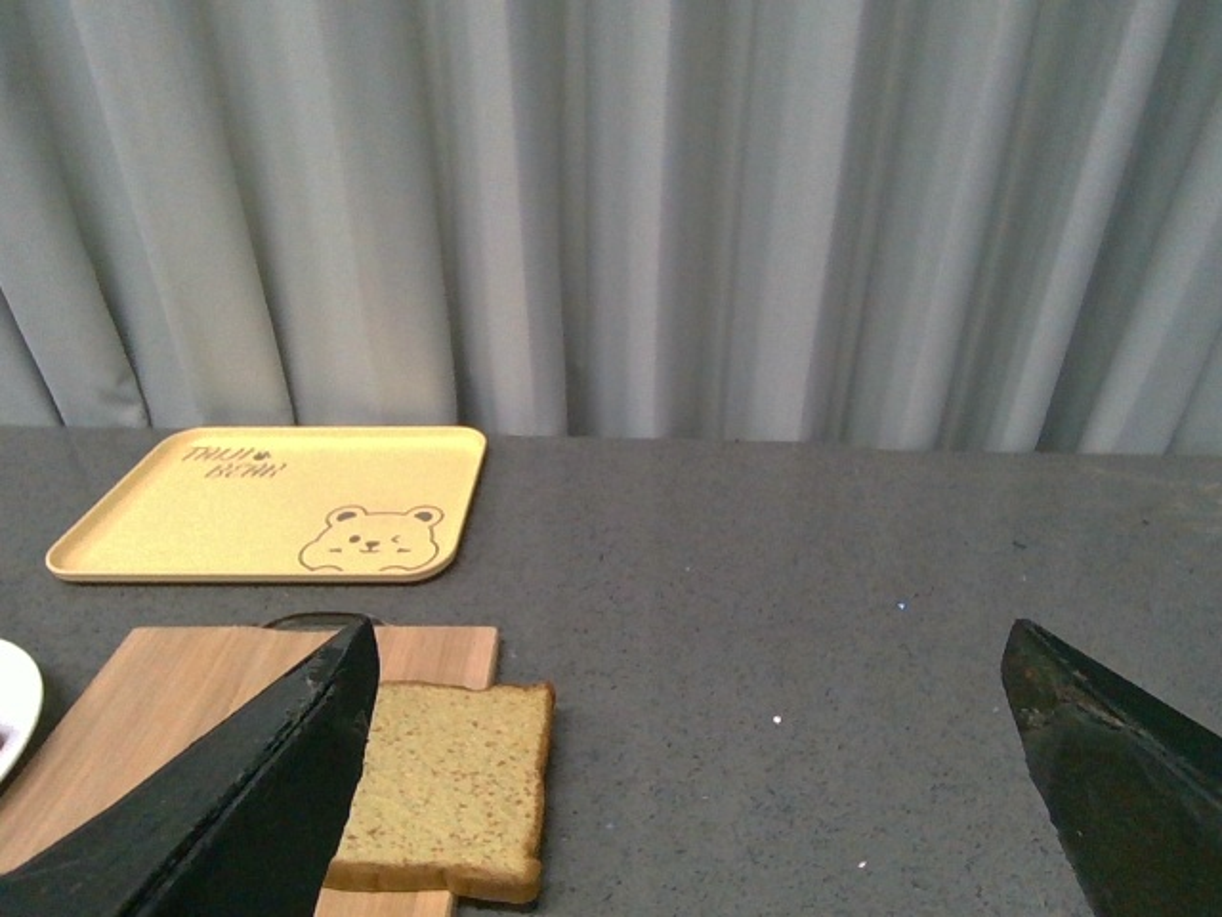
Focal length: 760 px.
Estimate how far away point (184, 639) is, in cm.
48.3
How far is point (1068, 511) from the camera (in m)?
0.638
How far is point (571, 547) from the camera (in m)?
0.594
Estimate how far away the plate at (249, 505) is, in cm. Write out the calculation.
Real size ≈ 31.0 cm
Opposite edges: (94, 506), (468, 504)
Size in the image = √((468 - 94)² + (506 - 504)²) = 374 px
Distance = focal length × real size / size in the image = 760 × 31.0 / 374 = 63.0 cm
